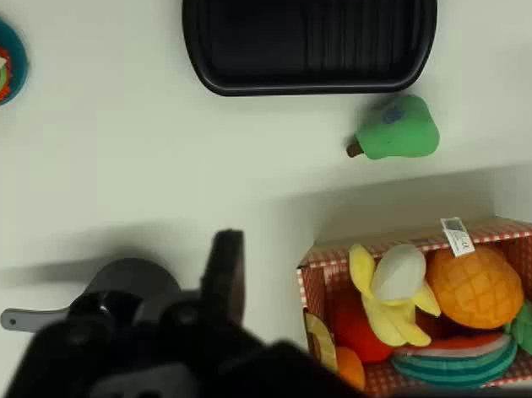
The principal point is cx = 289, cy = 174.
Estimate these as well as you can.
Where in 3D space is the green pear toy, relative to the camera? Use the camera axes x right, y forward, z up and give the answer in millimeters. (115, 639, 44)
